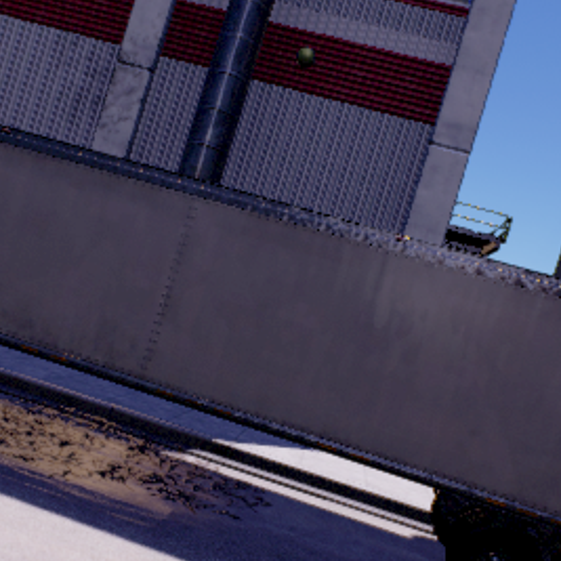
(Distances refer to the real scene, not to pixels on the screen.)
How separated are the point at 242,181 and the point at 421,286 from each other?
9.16 m

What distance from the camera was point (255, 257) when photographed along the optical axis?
28.3 ft

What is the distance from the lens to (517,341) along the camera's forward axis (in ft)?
26.6

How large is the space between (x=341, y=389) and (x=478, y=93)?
10.5 metres

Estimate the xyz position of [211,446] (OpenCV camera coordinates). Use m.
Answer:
(-1.21, 2.91, 11.49)

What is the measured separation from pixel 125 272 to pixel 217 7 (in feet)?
35.2

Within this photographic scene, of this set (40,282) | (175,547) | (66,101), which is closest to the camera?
(175,547)

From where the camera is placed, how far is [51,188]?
29.8ft

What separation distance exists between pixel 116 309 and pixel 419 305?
12.8 feet

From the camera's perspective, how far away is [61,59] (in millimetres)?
17463

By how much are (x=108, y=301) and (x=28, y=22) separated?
39.3 ft

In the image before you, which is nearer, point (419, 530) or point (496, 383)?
point (496, 383)

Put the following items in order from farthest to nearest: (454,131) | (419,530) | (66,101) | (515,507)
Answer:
(66,101), (454,131), (419,530), (515,507)

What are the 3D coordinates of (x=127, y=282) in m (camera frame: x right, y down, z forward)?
(-2.02, 0.05, 8.80)

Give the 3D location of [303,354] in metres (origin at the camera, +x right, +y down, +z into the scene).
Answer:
(0.28, 0.95, 8.42)

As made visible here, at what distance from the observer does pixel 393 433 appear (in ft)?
26.8

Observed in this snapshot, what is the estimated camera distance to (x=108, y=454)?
31.4 ft

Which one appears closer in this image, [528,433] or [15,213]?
[528,433]

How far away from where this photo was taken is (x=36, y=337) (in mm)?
8884

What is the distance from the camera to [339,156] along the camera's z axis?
54.4 feet

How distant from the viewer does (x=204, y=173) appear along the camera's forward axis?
48.9ft

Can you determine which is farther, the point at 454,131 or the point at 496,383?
the point at 454,131

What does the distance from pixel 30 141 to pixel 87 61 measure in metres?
9.13
